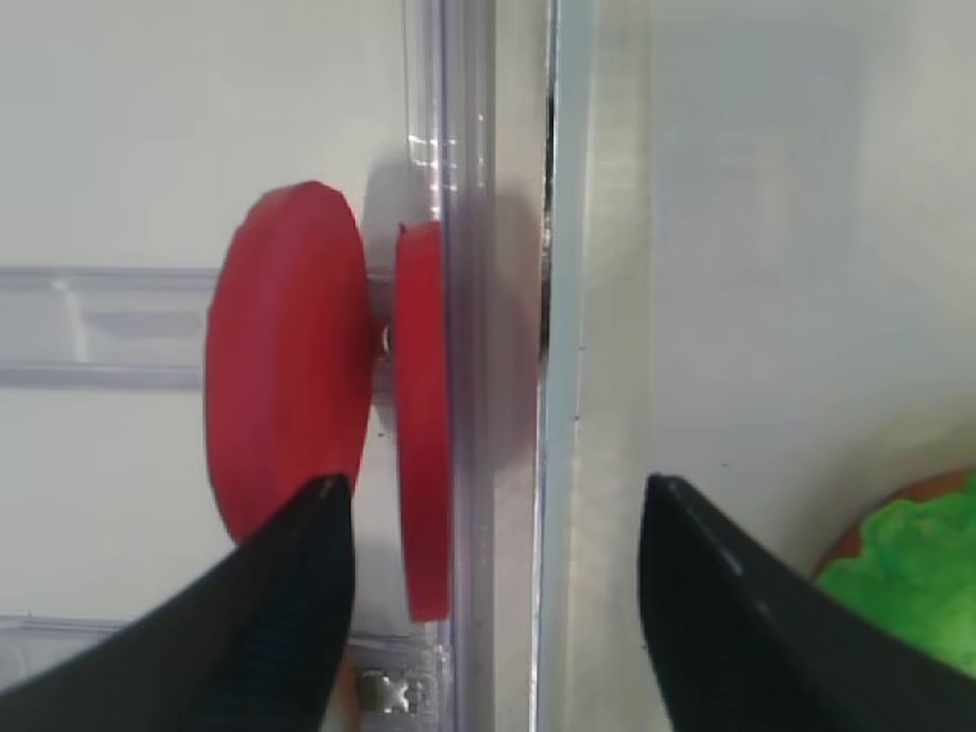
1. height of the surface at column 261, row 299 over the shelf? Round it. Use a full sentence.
Measured up from the shelf, the surface at column 261, row 299 is at 3 inches.
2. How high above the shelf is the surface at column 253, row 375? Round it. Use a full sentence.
Relative to the shelf, the height of the surface at column 253, row 375 is 3 inches.
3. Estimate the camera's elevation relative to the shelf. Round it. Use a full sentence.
The lens's height over the shelf is 8 inches.
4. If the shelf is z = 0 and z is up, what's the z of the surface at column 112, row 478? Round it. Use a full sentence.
Measured up from the shelf, the surface at column 112, row 478 is at 0 inches.
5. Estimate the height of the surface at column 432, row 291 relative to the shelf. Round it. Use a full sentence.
Measured up from the shelf, the surface at column 432, row 291 is at 3 inches.
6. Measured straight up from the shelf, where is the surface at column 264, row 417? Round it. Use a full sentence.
Relative to the shelf, the height of the surface at column 264, row 417 is 3 inches.
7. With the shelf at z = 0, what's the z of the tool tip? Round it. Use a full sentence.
To bring its tips level with the shelf, the hand must descend 3 inches.
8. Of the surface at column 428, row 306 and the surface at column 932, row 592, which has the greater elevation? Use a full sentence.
The one that's higher is the surface at column 428, row 306.
